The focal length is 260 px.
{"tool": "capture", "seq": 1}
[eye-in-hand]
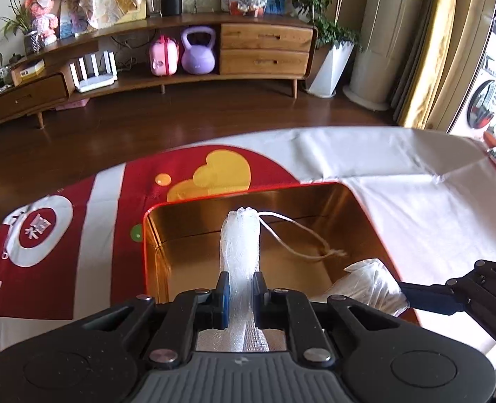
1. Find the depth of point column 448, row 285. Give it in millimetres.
125 millimeters
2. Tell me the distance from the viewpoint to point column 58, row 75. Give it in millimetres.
996 millimeters
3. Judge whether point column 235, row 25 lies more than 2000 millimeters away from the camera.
no
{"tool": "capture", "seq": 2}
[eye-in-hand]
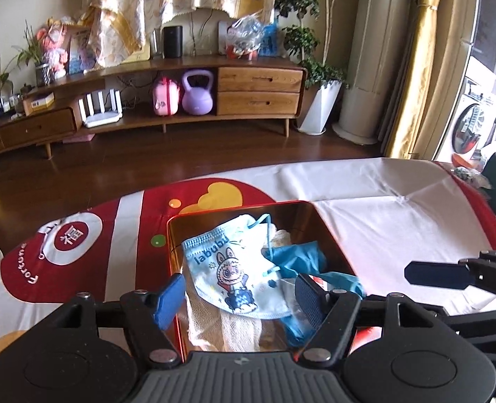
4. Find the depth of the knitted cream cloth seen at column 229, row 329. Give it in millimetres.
214 millimeters
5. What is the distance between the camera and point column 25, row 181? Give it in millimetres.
1166 millimeters
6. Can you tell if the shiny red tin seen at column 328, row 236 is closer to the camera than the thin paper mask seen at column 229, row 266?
no
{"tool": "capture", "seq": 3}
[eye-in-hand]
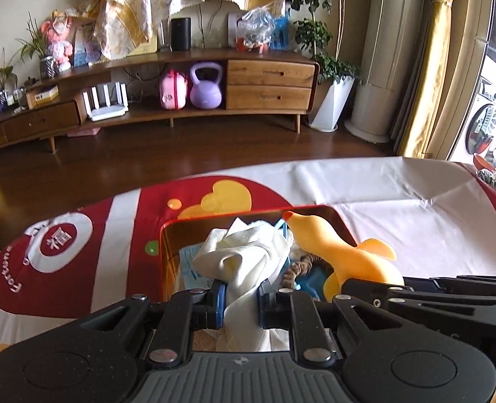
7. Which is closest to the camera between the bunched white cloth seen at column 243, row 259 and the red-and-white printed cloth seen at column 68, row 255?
the bunched white cloth
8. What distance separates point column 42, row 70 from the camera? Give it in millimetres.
1052 millimeters
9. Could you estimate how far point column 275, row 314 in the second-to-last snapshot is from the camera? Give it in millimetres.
227 millimeters
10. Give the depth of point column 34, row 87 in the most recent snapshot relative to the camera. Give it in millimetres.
1022 millimeters
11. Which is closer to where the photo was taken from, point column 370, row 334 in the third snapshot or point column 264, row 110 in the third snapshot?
point column 370, row 334 in the third snapshot
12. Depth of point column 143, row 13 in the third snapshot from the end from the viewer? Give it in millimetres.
1111 millimeters
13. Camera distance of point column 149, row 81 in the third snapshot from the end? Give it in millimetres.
1253 millimeters
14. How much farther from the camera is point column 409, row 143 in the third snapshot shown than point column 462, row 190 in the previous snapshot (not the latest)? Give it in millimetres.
1012 millimeters
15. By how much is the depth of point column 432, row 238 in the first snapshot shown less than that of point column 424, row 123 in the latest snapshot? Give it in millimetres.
1066 millimeters
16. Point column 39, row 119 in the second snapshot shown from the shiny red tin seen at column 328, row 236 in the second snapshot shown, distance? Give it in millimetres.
1645 millimeters
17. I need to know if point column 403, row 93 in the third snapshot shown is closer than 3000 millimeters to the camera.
yes
